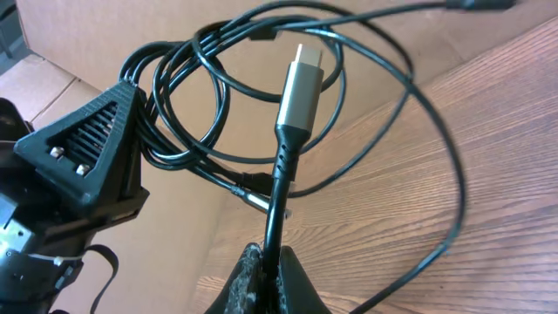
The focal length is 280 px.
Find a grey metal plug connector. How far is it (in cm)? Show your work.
Pixel: (301, 83)
Endpoints: (285, 85), (319, 93)
Apparent span = √((319 − 285)² + (93 − 85)²) = 35 px
Actual span ≈ 1.2 cm
Depth = focal length × actual span / apparent span = 280 × 1.2 / 35 = 9.6 cm
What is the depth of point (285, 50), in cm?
54.7
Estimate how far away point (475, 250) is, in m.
0.32
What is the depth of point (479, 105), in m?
0.40
